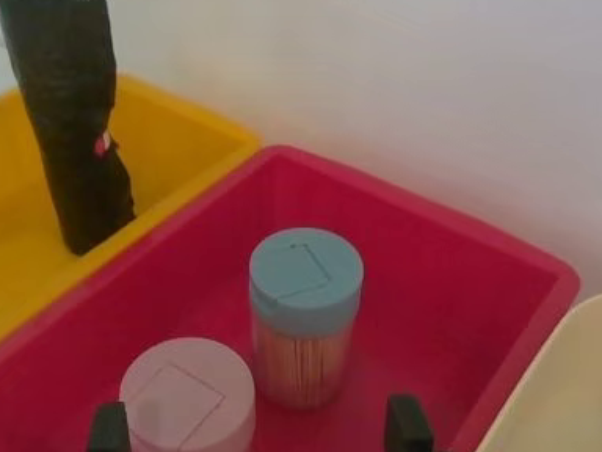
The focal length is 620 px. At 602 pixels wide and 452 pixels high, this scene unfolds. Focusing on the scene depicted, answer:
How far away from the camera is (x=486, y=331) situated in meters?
0.34

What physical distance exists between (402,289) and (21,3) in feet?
0.80

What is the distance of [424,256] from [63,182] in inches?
8.00

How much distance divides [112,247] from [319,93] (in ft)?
0.59

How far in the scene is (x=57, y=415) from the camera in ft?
0.91

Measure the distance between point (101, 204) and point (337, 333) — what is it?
0.536 ft

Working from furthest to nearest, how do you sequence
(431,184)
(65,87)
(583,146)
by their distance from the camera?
(431,184)
(583,146)
(65,87)

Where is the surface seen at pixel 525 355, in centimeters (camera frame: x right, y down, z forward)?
(9.5, 5.5, 26.9)

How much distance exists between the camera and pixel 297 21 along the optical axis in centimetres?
39.5

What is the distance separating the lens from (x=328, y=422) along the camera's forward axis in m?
0.31

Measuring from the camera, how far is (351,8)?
1.214 ft

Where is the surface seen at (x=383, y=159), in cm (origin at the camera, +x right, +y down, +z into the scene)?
(5.1, -4.2, 40.8)

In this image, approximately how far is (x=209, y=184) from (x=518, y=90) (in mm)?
171

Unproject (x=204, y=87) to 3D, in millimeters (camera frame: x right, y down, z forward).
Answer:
(-72, -102, 459)

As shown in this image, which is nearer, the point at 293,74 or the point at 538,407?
the point at 538,407

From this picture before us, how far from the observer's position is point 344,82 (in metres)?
0.40

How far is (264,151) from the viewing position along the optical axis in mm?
373

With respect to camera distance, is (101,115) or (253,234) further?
(253,234)

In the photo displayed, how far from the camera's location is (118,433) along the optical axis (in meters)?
0.15

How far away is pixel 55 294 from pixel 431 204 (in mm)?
200

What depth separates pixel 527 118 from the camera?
34.6 centimetres

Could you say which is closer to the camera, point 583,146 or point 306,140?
point 583,146

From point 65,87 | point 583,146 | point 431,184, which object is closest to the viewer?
point 65,87
